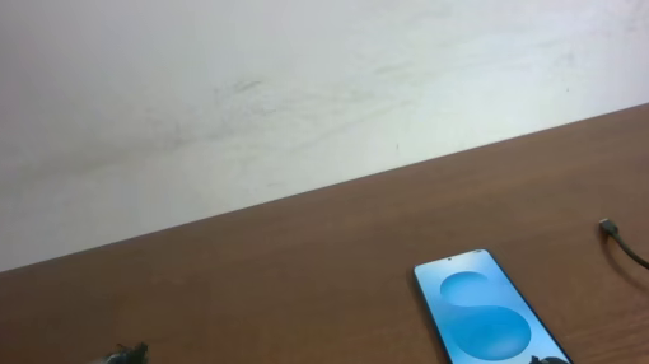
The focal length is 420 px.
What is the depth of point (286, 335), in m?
0.370
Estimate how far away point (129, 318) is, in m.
0.450
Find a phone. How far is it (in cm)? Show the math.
Position in the image: (493, 332)
Opposite edges: (443, 342), (530, 307)
Span in the image = sqrt((530 - 443)**2 + (342 - 307)**2) = 94 px
Actual span ~ 7.4 cm
Depth = focal length * actual span / span in the image = 420 * 7.4 / 94 = 33.1 cm
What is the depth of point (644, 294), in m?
0.316
